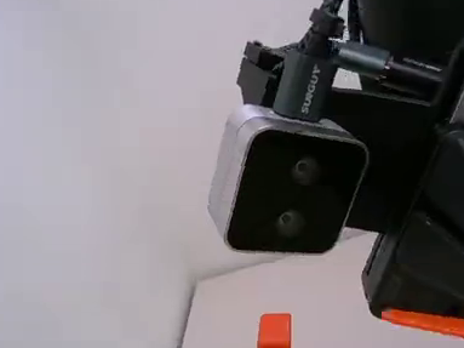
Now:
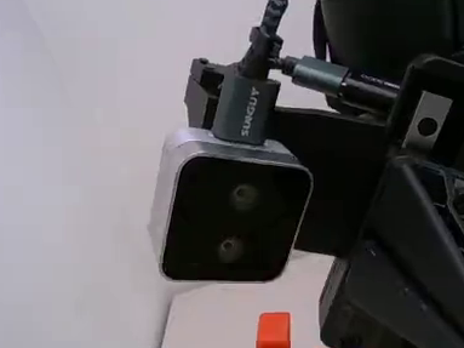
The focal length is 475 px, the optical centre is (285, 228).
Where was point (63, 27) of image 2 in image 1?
[91, 22]
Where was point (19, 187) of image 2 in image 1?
[51, 176]
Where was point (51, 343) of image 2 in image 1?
[81, 326]
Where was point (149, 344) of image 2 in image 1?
[172, 331]
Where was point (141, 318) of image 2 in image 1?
[164, 305]
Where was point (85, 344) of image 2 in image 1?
[112, 329]
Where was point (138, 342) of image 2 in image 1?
[162, 328]
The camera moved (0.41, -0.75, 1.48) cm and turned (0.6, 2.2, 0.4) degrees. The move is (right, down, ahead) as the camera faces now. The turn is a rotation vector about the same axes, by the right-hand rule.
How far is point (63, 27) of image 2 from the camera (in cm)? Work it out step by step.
In image 1: (91, 22)
Lens distortion: small
Corrected for the turn = (91, 22) rotated by (-0.6, -2.2, -0.4) degrees = (69, 26)
Shift in x = 69 - 63 = 6 px, too small to triangulate
Depth by eye ~ 81.2 cm
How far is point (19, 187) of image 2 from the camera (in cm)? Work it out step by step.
In image 1: (51, 176)
Lens distortion: small
Corrected for the turn = (51, 176) rotated by (-0.6, -2.2, -0.4) degrees = (28, 182)
Shift in x = 28 - 19 = 9 px, too small to triangulate
Depth by eye ~ 64.3 cm
